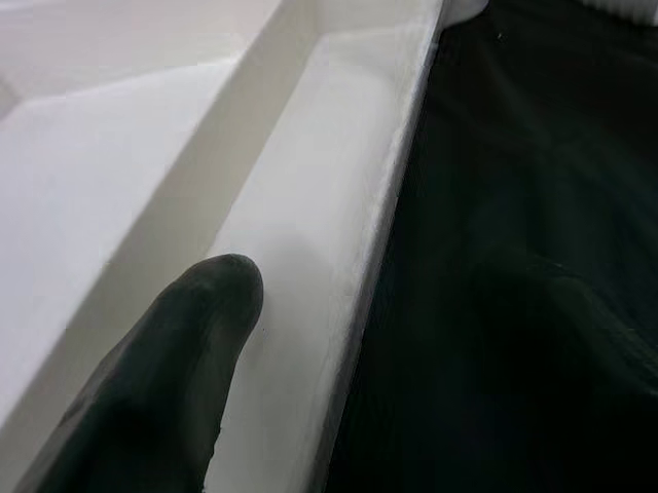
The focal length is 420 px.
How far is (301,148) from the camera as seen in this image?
16.2cm

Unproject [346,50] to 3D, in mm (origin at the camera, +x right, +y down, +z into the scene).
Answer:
(4, -93, 196)

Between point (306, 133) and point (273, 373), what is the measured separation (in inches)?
4.04

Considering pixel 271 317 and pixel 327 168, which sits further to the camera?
pixel 327 168

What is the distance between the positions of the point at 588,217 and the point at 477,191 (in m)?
0.04

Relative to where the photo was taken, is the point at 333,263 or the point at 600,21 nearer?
the point at 333,263

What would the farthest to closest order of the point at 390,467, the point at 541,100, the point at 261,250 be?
the point at 541,100 > the point at 261,250 > the point at 390,467

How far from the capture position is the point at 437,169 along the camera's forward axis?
16.2 centimetres

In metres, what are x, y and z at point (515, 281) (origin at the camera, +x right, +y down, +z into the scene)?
(0.034, 0.007, 0.080)

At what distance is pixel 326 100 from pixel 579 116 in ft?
0.34

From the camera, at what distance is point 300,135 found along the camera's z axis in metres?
0.17

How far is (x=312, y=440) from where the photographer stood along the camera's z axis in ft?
0.29

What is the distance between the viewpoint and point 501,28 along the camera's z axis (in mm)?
210

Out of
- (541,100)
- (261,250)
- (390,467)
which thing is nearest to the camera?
(390,467)

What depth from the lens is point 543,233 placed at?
0.14 m

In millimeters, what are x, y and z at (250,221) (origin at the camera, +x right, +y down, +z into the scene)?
(-30, -9, 142)

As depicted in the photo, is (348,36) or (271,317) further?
(348,36)

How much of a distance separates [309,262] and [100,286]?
0.184 ft

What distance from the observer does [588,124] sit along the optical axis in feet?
0.55

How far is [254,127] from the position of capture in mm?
165

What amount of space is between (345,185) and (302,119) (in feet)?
0.14

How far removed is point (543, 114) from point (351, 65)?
3.42 inches

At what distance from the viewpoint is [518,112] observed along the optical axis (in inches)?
7.07
